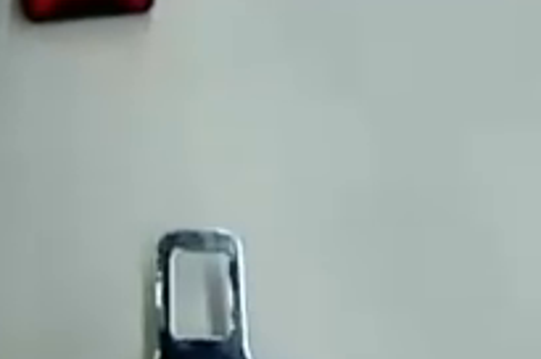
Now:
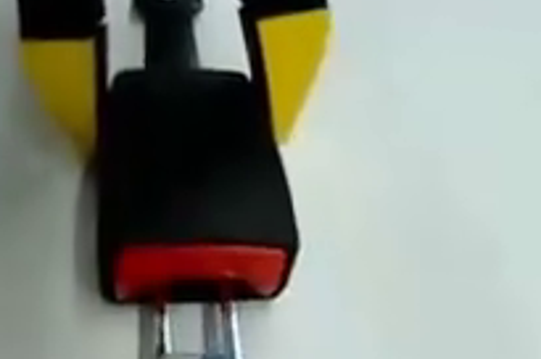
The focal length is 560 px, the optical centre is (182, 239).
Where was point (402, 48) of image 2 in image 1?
out of view
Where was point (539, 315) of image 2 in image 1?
[403, 38]
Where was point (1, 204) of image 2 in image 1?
out of view
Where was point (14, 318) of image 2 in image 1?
out of view
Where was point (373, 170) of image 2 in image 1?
out of view
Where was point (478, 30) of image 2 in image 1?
out of view
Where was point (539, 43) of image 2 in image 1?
out of view
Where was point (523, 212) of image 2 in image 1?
out of view
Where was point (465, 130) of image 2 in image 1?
out of view
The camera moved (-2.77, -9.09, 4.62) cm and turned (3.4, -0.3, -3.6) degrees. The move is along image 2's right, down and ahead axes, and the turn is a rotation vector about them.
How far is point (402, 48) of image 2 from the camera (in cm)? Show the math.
In image 1: out of view, so can't triangulate
Depth ≈ 22.7 cm
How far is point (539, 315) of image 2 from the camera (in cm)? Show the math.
In image 1: (403, 38)
Lens distortion: too large to triangulate
Depth ≈ 16.5 cm
